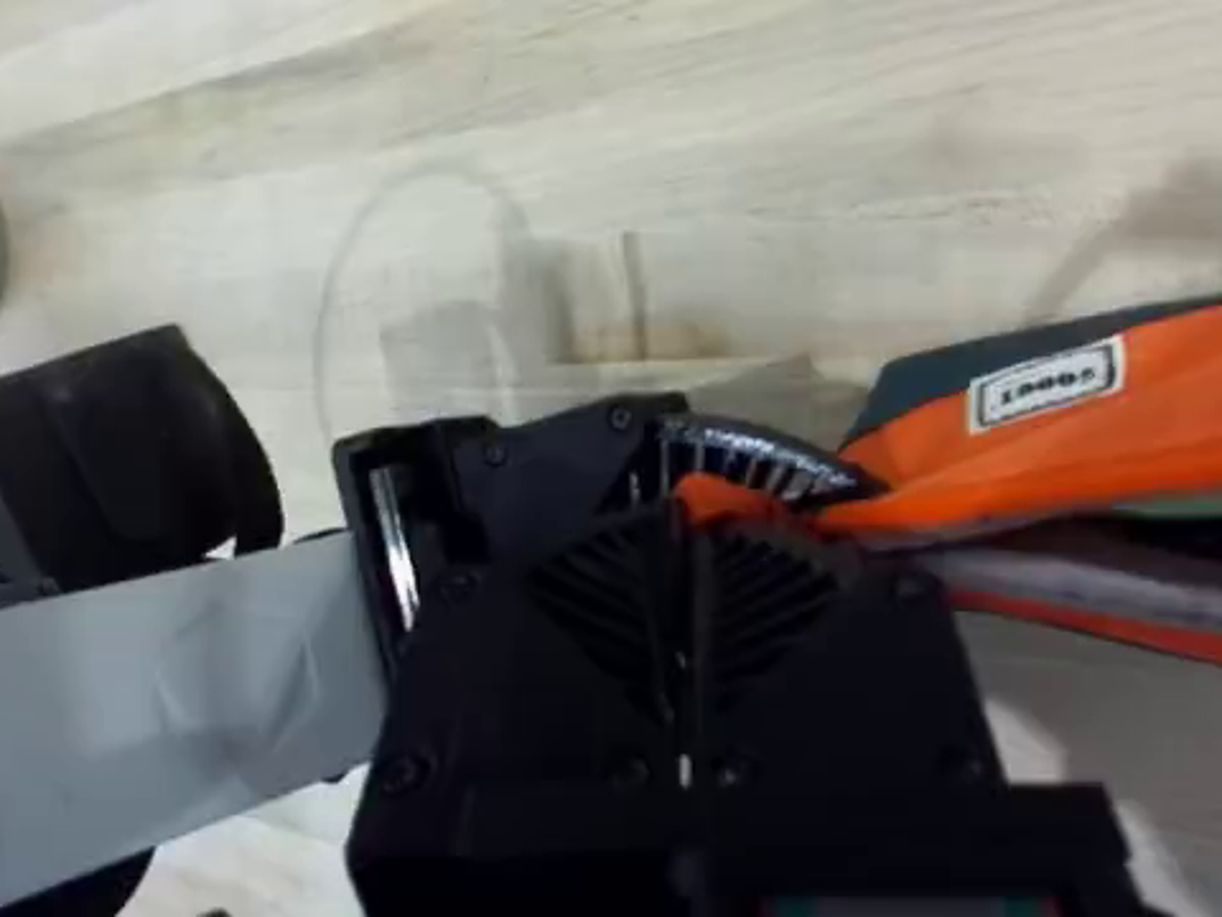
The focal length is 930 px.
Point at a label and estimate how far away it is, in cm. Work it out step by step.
Location: (1047, 383)
Opposite edges: (969, 407), (1122, 361)
Size in pixels = sqrt((1122 - 969)**2 + (407 - 361)**2) = 160 px
True size ~ 3.5 cm
Depth = focal length * true size / size in pixels = 930 * 3.5 / 160 = 20.3 cm
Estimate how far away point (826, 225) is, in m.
0.29
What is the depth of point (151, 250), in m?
0.47
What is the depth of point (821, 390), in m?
0.30
